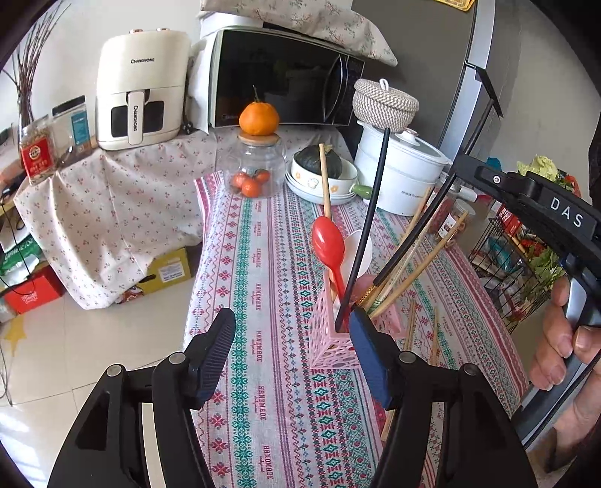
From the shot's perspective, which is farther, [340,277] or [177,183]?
[177,183]

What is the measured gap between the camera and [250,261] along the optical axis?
1.157ft

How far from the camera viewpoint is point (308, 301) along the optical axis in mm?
324

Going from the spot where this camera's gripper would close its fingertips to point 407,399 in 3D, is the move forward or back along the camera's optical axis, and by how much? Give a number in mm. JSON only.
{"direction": "back", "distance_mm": 76}

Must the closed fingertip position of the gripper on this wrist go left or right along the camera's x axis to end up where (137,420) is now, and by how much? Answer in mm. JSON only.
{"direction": "left", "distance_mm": 55}

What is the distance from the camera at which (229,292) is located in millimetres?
306

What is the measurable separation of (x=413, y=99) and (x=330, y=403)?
0.644 meters

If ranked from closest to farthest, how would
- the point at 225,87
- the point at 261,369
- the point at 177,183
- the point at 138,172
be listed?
the point at 261,369 < the point at 225,87 < the point at 138,172 < the point at 177,183

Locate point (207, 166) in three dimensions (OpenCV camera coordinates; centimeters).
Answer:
(-23.0, -23.0, 55.2)

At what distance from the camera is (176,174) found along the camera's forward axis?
509 millimetres

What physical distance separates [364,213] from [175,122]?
517 millimetres

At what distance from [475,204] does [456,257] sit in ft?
7.499

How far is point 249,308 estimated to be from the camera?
29.8cm

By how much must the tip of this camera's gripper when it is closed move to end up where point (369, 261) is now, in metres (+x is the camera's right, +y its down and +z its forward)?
(0.076, -0.027, 0.093)

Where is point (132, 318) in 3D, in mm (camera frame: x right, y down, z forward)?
(-475, 191, 537)

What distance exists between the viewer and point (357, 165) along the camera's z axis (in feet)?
1.741

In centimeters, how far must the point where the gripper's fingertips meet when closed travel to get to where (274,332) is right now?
16.5

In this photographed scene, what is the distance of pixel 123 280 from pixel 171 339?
205mm

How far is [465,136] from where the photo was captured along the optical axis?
517 mm

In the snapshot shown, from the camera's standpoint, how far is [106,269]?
0.436 meters

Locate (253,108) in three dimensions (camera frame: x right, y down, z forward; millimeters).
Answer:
(-77, -279, 377)

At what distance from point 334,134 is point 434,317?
663 millimetres

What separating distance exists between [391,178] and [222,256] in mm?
390

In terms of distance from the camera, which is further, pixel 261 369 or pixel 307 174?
pixel 307 174

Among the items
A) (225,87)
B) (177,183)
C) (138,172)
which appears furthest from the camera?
(177,183)

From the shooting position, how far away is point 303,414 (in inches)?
8.22

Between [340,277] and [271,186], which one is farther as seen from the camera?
[271,186]
